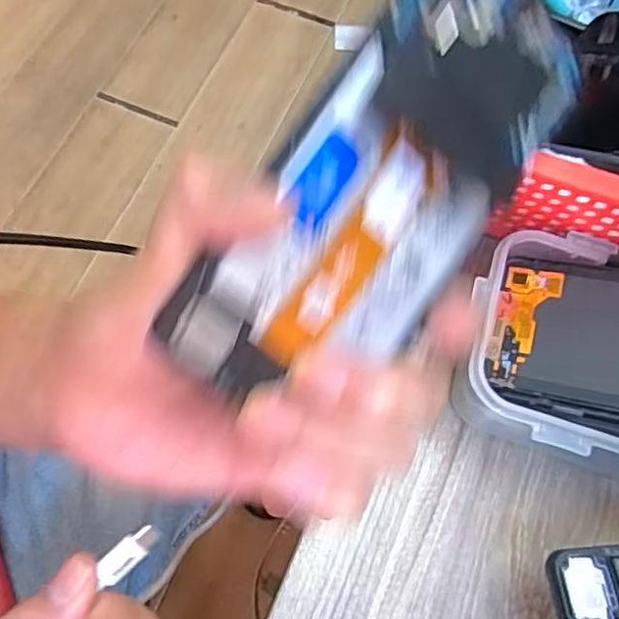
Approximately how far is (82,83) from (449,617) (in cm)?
129.4

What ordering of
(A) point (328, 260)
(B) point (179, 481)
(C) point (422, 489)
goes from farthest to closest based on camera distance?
1. (C) point (422, 489)
2. (B) point (179, 481)
3. (A) point (328, 260)

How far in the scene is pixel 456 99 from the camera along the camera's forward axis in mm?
210

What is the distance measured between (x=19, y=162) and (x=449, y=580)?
1124 millimetres

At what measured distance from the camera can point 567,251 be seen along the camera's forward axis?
1.060 ft

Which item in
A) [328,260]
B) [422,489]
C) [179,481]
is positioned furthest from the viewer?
[422,489]

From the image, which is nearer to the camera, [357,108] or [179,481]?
[357,108]

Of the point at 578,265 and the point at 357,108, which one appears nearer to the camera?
the point at 357,108

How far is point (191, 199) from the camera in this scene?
0.578 ft

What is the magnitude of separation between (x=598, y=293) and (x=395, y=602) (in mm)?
169

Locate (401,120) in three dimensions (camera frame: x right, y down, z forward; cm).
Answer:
(2.7, -5.8, 20.4)

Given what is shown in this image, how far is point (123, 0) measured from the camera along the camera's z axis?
1.436 m

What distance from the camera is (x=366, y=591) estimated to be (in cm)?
29.4

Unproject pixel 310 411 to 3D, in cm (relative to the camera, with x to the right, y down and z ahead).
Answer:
(0.0, 3.1, 19.3)

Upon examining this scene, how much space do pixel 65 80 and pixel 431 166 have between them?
1.311 meters

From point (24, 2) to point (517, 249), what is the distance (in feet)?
5.015

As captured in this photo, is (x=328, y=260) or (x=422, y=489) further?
(x=422, y=489)

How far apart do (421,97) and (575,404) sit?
15.3 cm

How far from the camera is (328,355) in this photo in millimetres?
200

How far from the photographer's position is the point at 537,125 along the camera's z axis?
224 mm

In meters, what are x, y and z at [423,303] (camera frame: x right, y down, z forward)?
(0.036, -0.002, 0.215)

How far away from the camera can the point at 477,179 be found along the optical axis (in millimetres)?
219

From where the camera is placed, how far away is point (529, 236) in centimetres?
32.3
